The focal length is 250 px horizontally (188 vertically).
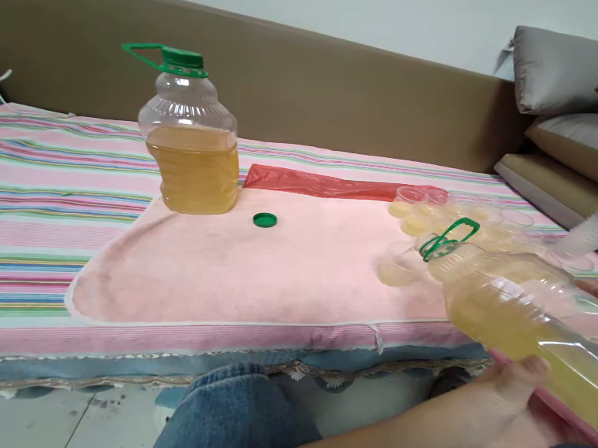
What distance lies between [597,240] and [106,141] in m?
1.074

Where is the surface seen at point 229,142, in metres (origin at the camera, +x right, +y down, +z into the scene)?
(-0.098, -0.156, 0.369)

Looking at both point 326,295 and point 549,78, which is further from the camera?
point 549,78

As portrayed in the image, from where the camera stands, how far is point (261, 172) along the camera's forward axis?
572 mm

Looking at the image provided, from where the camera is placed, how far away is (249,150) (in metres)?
0.639

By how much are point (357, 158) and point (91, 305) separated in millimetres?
731

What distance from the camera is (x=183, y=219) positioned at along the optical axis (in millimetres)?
446

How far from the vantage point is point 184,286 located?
1.119 feet

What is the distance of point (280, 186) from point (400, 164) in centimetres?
47.4

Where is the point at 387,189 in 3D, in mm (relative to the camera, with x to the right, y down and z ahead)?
(215, -111, 582)

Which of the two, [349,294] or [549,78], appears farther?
[549,78]

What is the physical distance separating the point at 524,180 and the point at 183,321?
96.9cm

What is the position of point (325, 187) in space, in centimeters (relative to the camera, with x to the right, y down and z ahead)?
(6.2, -11.4, 56.9)

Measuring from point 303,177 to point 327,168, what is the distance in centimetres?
11.3

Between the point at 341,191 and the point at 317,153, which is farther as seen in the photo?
the point at 317,153

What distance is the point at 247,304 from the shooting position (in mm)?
332

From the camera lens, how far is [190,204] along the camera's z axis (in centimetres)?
44.5

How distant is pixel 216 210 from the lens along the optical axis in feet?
1.517

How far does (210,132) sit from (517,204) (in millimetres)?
826

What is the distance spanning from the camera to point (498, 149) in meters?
0.766

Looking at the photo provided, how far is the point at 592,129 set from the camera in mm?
522
